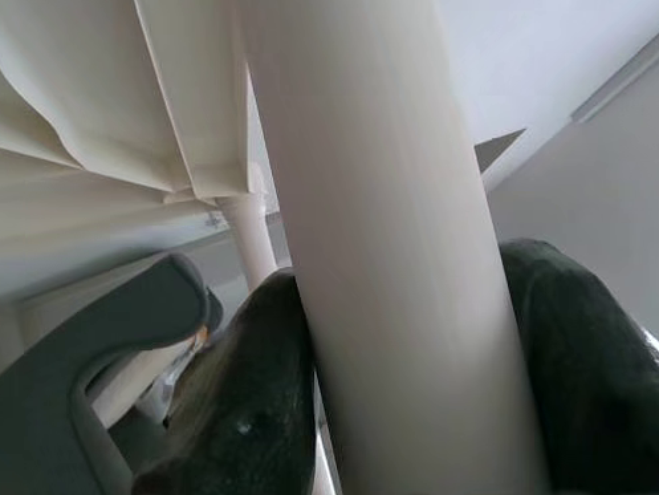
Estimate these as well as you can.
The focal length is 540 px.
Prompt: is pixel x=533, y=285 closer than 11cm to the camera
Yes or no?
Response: yes

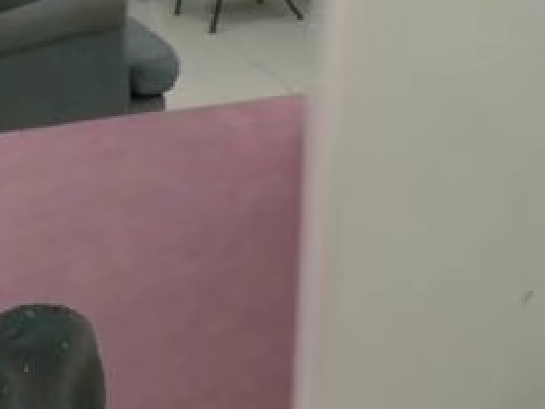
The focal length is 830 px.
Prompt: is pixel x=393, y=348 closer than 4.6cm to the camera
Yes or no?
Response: no

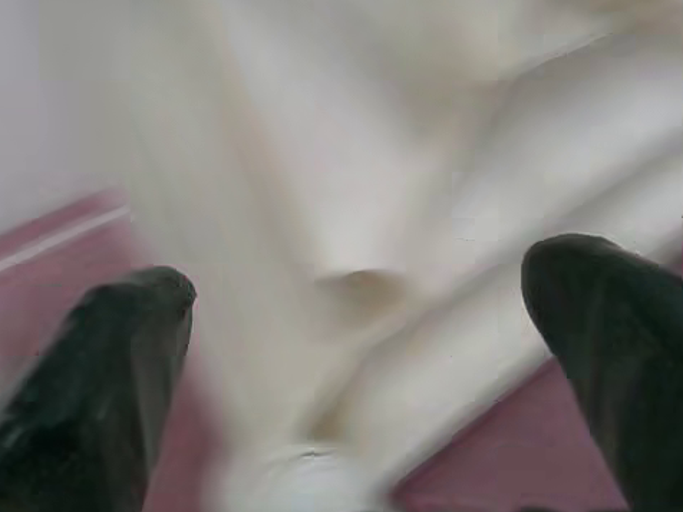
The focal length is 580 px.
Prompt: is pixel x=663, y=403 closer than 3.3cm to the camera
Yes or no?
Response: no

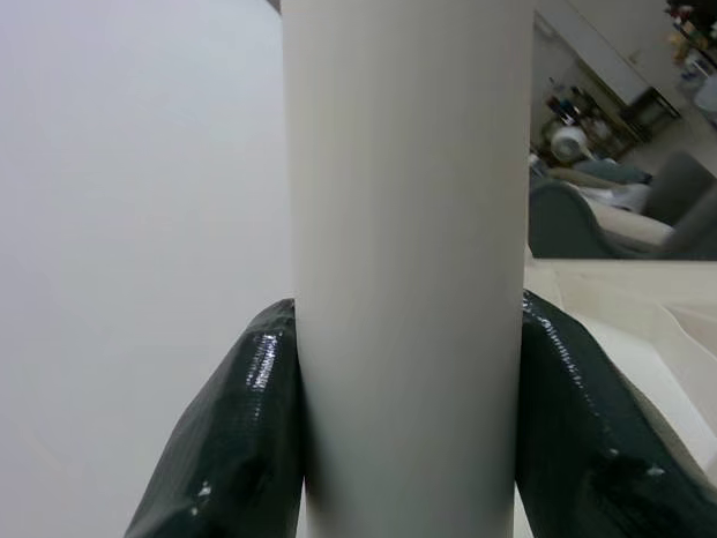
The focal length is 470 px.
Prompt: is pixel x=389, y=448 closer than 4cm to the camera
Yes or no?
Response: no

